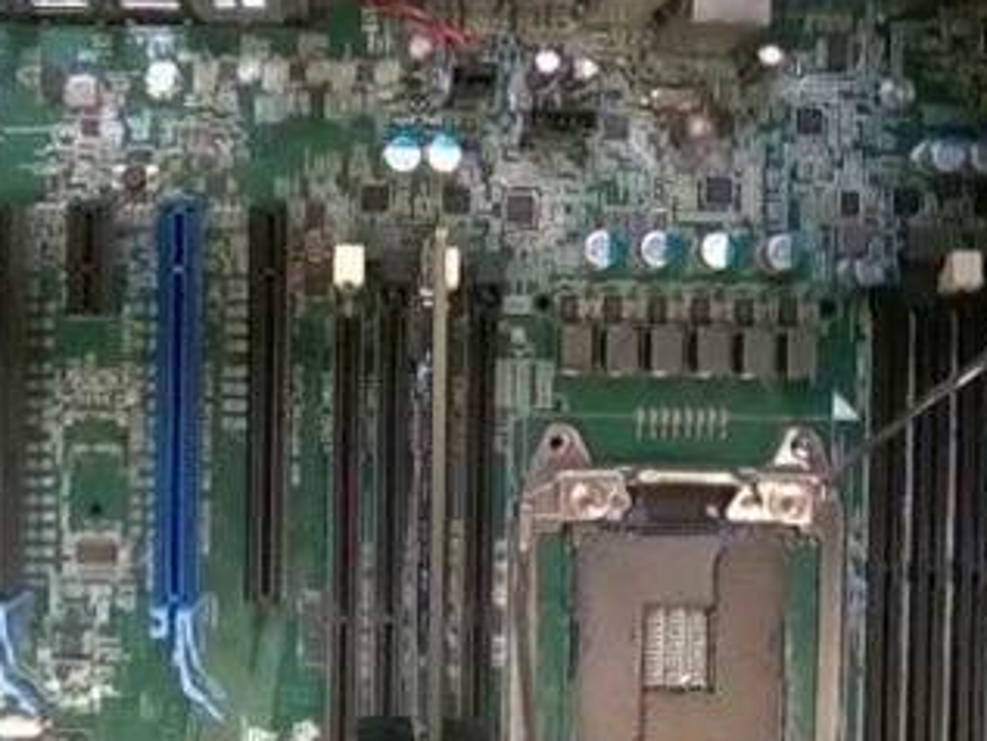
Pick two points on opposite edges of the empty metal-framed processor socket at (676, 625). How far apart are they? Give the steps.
Actual size ≈ 7.8 cm
Edge pixels: (510, 622), (843, 629)
Size in the image = √((843 - 510)² + (629 - 622)²) = 333 px
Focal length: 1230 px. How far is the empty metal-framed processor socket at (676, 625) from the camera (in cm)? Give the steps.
Depth = focal length × actual size / size in the image = 1230 × 7.8 / 333 = 28.8 cm
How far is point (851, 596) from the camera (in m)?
0.285
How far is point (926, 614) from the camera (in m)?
0.280
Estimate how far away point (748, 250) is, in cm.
28.3
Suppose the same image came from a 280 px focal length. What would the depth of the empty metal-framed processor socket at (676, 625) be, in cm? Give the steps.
Depth = focal length × actual size / size in the image = 280 × 7.8 / 333 = 6.6 cm
